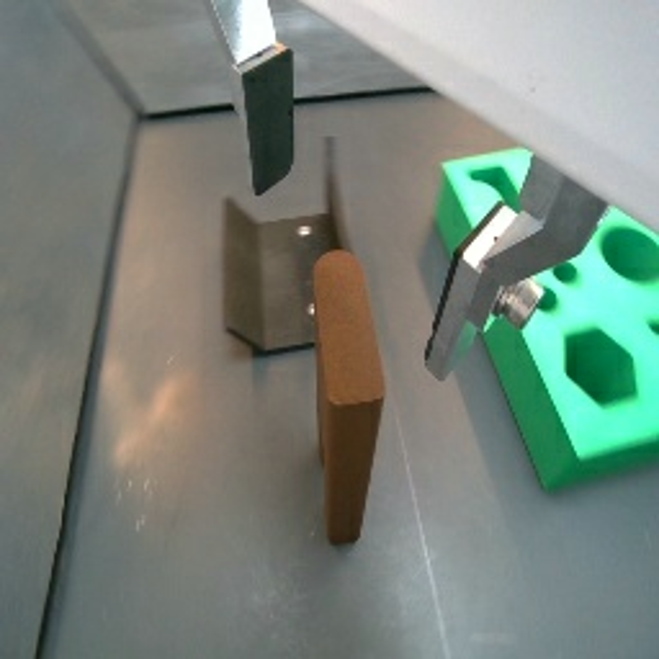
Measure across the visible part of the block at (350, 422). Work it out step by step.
Real size ~ 15.5 cm
Edges: (346, 253), (354, 541)
Size in pixels = sqrt((354 - 346)**2 + (541 - 253)**2) = 288 px
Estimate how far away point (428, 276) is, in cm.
38.7
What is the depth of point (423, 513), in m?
0.29
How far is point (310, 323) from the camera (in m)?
0.35
